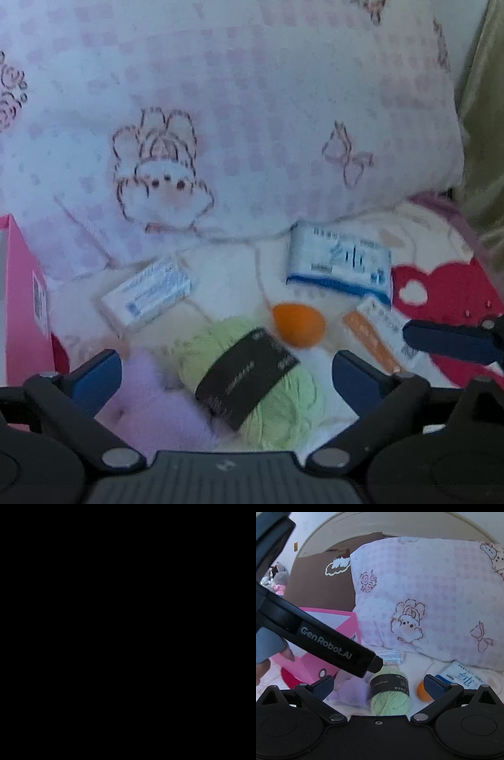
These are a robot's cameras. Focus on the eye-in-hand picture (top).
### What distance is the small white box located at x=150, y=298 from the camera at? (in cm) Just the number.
33.1

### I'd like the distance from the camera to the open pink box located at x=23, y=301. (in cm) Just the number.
24.4

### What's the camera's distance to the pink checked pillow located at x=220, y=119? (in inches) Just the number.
13.1

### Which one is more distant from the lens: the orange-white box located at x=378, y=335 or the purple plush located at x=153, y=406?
orange-white box

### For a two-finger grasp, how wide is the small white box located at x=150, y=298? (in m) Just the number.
0.046

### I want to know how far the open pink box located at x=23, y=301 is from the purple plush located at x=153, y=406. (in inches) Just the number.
5.1

